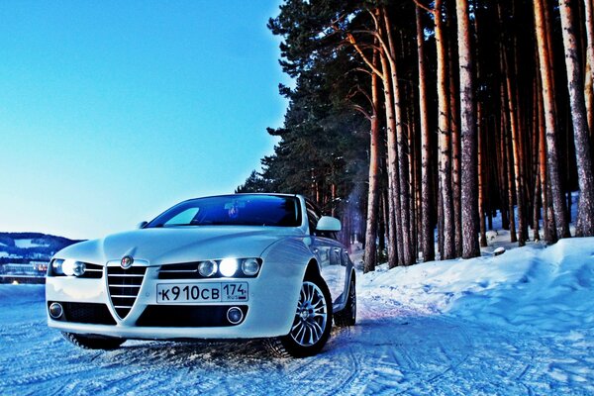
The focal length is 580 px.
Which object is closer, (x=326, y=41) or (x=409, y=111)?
(x=326, y=41)

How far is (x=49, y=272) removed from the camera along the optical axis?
466cm

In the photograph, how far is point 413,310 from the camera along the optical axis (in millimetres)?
8664

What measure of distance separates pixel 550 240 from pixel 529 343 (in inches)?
466

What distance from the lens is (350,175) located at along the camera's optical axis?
3086 centimetres

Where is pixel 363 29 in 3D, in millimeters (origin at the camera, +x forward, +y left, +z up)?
(21297, -2465, 6227)

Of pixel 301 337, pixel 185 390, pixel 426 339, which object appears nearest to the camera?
pixel 185 390

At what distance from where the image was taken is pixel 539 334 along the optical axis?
20.4 ft

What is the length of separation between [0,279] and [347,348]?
11.3 meters

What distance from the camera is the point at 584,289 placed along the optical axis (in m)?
8.58

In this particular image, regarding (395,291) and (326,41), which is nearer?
(395,291)

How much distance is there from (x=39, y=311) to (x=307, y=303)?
242 inches

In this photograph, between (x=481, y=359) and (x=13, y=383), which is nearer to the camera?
(x=13, y=383)

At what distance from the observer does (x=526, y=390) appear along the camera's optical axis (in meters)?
3.62

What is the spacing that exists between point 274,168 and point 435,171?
18.4m

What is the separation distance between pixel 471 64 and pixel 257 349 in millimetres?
11370

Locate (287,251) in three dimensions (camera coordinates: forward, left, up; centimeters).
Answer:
(452, 7, -42)

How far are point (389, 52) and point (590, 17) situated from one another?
8615 mm

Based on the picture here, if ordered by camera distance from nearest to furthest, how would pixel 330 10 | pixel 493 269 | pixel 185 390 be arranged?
pixel 185 390 < pixel 493 269 < pixel 330 10

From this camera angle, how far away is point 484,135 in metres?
29.8

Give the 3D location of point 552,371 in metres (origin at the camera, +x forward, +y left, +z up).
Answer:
(4.17, -1.85, -1.26)

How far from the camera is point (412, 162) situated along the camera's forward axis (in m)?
26.2

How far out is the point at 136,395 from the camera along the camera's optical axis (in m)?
3.46
